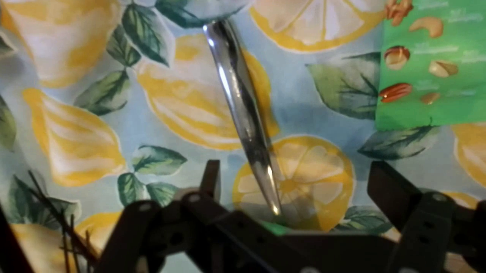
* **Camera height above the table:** 6.2 inches
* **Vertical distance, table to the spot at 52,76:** 0.7 inches
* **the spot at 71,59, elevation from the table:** 0.6 inches
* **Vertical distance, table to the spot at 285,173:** 0.0 inches
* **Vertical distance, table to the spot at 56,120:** 0.6 inches
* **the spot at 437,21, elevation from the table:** 0.6 inches
